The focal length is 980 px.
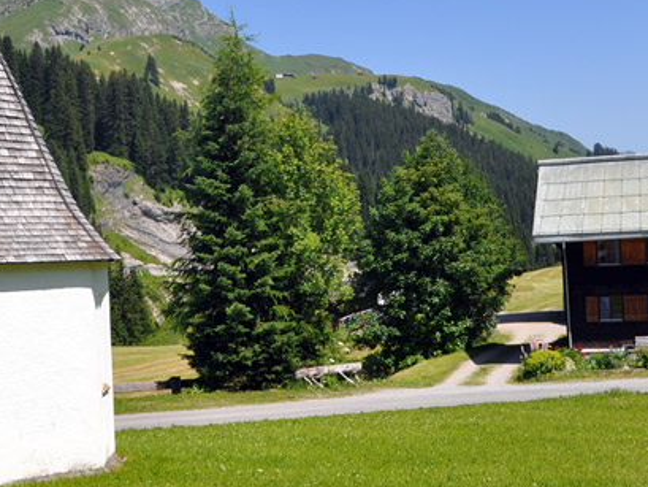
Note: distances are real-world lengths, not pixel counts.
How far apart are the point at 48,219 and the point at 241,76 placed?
2391 cm

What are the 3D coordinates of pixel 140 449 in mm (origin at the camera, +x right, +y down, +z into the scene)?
(-3936, 4390, 20873)

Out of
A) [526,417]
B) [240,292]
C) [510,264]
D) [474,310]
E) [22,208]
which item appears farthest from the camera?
[510,264]

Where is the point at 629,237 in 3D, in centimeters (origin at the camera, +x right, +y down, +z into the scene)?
(1366, -32, 4485)

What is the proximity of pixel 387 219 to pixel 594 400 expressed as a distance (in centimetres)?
2274

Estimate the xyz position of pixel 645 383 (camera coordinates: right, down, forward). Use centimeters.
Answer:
(1029, 445, 3237)

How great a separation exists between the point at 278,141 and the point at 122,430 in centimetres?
2871

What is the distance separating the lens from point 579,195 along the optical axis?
48316mm

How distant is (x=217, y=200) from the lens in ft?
129

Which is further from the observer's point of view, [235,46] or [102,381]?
[235,46]

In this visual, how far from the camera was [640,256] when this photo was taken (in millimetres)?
45653

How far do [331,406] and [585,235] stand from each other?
20.0 metres

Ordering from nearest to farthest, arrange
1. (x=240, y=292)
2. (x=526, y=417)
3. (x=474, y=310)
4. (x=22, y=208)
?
(x=22, y=208)
(x=526, y=417)
(x=240, y=292)
(x=474, y=310)

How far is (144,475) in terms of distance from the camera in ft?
57.0

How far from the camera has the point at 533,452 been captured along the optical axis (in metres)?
18.7

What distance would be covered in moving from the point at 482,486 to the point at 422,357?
30534 millimetres

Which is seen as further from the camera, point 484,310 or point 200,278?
point 484,310

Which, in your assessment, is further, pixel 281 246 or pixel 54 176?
pixel 281 246

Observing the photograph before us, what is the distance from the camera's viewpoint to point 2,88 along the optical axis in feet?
61.1

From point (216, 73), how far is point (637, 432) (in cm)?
2443

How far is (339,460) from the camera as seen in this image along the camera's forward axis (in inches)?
729

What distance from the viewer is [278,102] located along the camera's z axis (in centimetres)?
5050

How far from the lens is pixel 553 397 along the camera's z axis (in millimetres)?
28583
